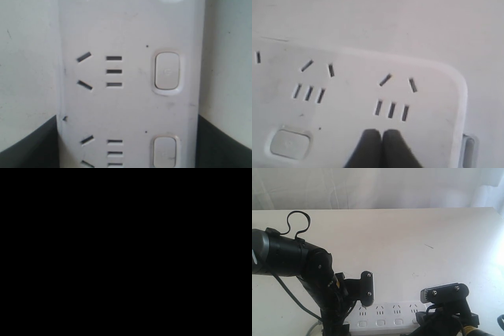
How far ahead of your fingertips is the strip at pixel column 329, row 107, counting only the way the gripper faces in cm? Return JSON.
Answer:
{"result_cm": 2.5}
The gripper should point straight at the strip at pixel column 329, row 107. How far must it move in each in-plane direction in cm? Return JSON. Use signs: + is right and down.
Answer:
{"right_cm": -1.9, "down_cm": -0.8}
